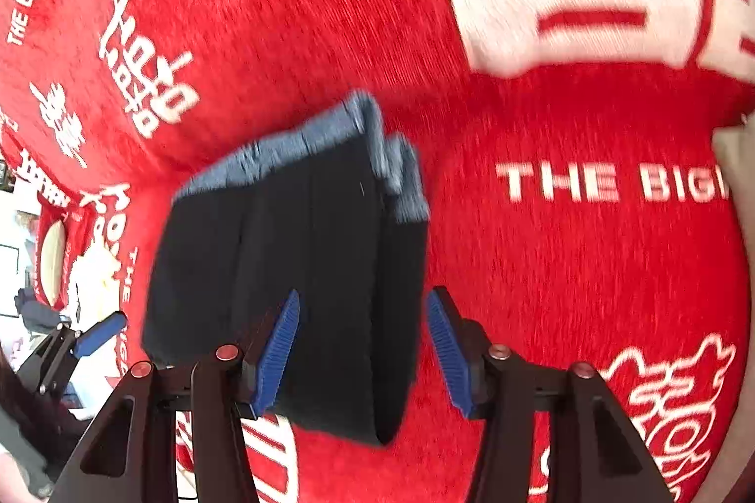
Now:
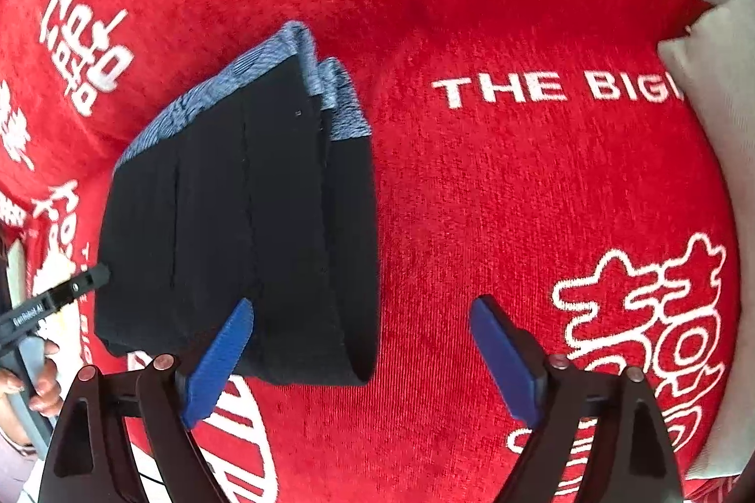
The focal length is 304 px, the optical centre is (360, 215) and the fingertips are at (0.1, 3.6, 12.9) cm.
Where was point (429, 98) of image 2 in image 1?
[491, 185]
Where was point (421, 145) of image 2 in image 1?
[478, 233]
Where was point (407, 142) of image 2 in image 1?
[465, 229]
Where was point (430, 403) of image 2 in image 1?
[447, 459]
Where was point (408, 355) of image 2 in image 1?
[437, 416]
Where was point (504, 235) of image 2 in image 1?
[538, 328]
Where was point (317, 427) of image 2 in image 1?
[344, 462]
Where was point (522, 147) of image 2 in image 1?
[569, 246]
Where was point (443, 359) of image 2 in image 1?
[465, 425]
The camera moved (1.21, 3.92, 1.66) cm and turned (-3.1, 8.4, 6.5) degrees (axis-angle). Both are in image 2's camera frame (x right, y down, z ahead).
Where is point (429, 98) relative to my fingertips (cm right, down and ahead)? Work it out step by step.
In image 1: (491, 185)
Lens distortion: too large to triangulate
Depth ≈ 19.6 cm
Right of the camera ≈ 4.7 cm
Down from the camera ≈ -8.1 cm
Offset = (right, down, depth) − fingertips = (4.7, -8.1, 19.6) − (0.1, 3.6, 12.9) = (4.6, -11.7, 6.7) cm
Between the fingers? no
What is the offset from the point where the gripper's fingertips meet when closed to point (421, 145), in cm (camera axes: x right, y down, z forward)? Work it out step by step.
In image 1: (478, 233)
Lens distortion: small
Without the rotation = (478, 233) rotated by (3.1, -8.4, -6.5) degrees = (429, 206)
Disparity in y = 206 − 145 = 61 px
Pixels from centre = 206 − 215 = -9 px
Depth = (focal length × move down − pixels from centre × move ahead) / disparity = (304 × 3.92 − (-9) × 1.66) / 61 = (1191.68 − (-14.94)) / 61 = 1206.62 / 61 = 19.8 cm
Right of the camera ≈ 4.1 cm
Down from the camera ≈ -4.7 cm
Offset = (right, down, depth) − fingertips = (4.1, -4.7, 19.8) − (0.1, 3.6, 12.9) = (4.0, -8.3, 6.9) cm
Between the fingers? no
